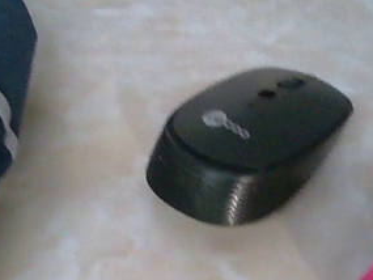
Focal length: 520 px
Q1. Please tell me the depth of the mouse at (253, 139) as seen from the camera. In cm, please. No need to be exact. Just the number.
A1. 20

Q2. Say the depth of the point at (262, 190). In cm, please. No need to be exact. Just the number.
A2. 19

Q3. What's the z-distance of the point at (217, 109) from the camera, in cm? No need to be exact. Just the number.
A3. 21

